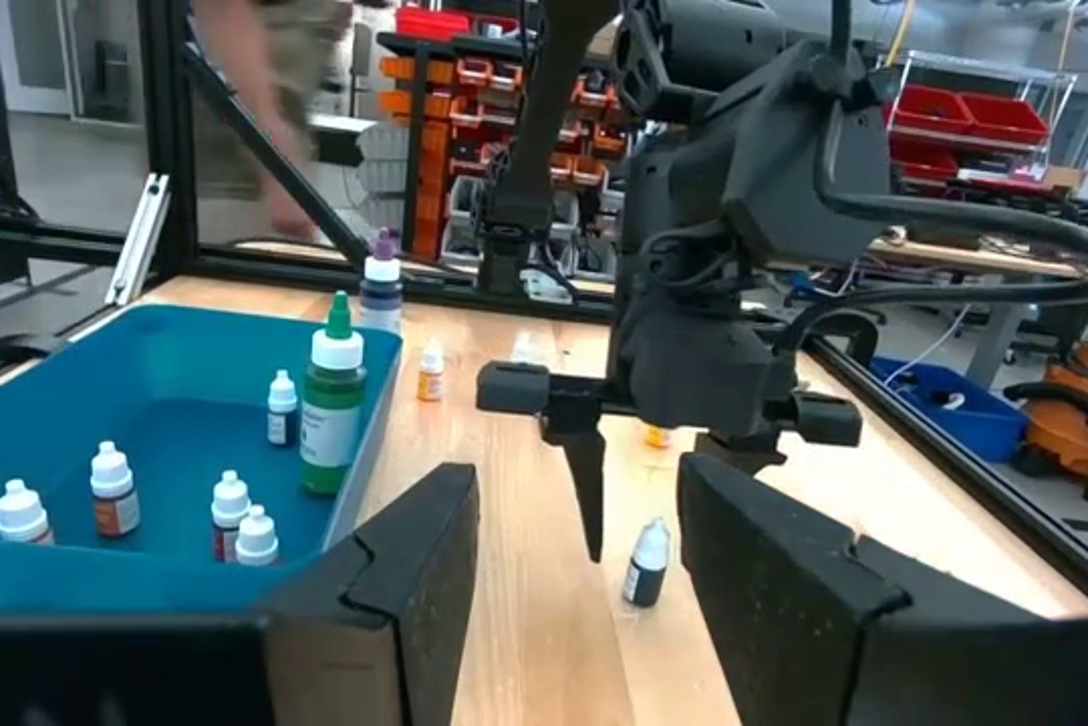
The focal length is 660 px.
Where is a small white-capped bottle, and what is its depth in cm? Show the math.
Position in the image: (117, 515)
Endpoints: (107, 442), (120, 536)
Apparent span = √((120 - 107)² + (536 - 442)²) = 95 px
Physical span ≈ 4.8 cm
Distance from the camera = focal length × physical span / apparent span = 660 × 4.8 / 95 = 33.3 cm
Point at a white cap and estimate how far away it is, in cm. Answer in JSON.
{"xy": [256, 541], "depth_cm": 26.4}
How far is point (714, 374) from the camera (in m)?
0.250
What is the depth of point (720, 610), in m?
0.089
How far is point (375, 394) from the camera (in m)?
0.451
